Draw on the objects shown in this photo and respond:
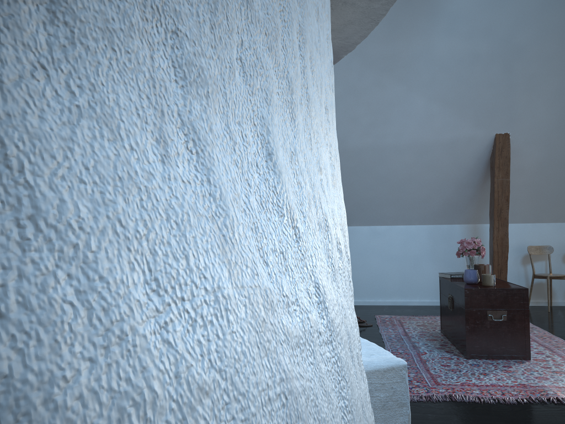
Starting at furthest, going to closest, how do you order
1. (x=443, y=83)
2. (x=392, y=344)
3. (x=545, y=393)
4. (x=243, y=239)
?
(x=443, y=83) → (x=392, y=344) → (x=545, y=393) → (x=243, y=239)

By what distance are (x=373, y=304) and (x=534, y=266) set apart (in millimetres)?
1904

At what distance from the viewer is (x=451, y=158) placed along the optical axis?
5237mm

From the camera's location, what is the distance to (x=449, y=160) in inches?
207

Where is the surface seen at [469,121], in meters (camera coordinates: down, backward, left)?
(-0.92, -4.95, -1.89)

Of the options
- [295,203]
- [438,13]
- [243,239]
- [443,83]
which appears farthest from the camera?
[443,83]

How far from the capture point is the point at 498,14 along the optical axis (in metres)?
4.29

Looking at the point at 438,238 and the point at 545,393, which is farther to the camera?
the point at 438,238

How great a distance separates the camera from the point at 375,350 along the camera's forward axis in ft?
3.42

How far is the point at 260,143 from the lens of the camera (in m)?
0.30

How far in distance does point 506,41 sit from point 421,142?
1.22m

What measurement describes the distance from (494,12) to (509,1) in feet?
0.46

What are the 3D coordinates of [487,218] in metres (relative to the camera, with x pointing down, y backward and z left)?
(0.07, -5.69, -2.38)

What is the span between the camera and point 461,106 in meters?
4.86

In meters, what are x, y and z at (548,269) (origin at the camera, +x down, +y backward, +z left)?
(0.66, -5.64, -3.06)

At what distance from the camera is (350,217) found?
5.85 meters

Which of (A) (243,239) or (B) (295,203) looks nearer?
(A) (243,239)

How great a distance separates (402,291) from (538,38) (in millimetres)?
3023

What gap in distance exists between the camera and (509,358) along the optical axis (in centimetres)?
336

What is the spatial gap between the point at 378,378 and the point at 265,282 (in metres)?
0.78

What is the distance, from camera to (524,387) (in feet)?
9.11

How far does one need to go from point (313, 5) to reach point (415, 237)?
18.4 ft
